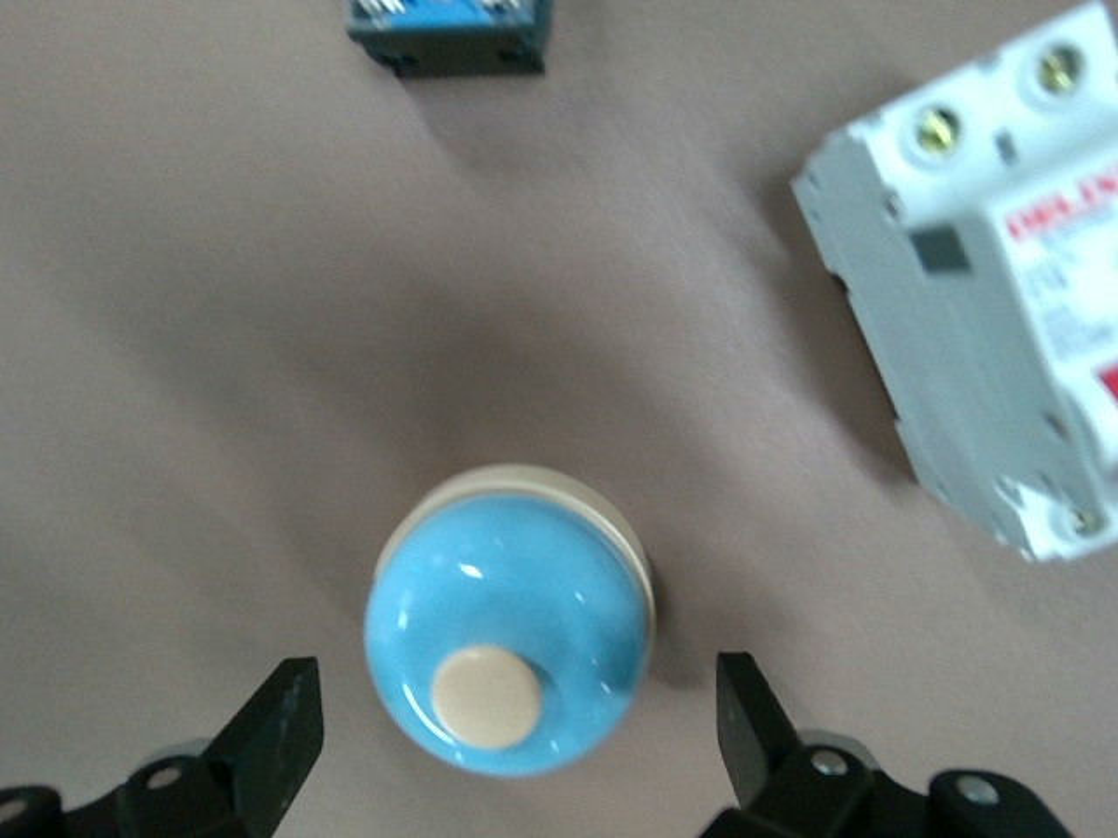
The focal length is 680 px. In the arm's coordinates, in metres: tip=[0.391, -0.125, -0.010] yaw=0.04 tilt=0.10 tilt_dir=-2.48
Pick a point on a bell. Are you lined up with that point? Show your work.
Bell: at (509, 641)
Spot straight below the gripper: (518, 667)
Offset right in the picture: about 0.004 m
Offset up in the picture: about 0.027 m
Picture right, in the arm's axes = (cos(yaw), sin(yaw)) = (cos(0.04), sin(0.04)) = (0.999, 0.040)
Picture up, in the arm's axes = (-sin(yaw), cos(yaw)) = (-0.040, 0.999)
Move = offset right * picture right + offset up * picture up = 0.004 * (0.999, 0.040) + 0.027 * (-0.040, 0.999) = (0.003, 0.027) m
Target = tip + move = (0.391, -0.125) + (0.003, 0.027) = (0.394, -0.098) m
Distance to move = sqrt(0.003^2 + 0.027^2) = 0.027 m
Lined up (within 0.02 m)? 0.027 >= 0.02, so no
